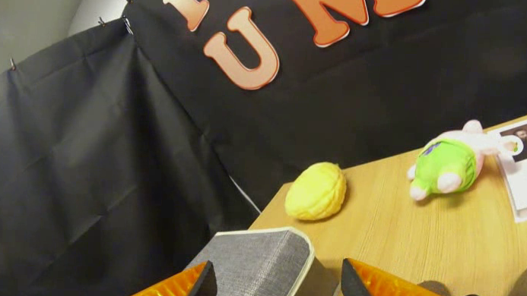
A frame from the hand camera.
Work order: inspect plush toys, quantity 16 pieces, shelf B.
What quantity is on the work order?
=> 16 pieces
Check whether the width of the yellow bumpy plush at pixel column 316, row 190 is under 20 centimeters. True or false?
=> true
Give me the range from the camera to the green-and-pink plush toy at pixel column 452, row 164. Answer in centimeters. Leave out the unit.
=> 33.4
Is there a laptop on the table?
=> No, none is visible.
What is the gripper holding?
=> Nothing.
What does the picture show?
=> A tilted view of a wooden table with a yellow plush, a green-and-pink plush toy and a grey fabric-covered object, in front of a black curtain with orange letters.
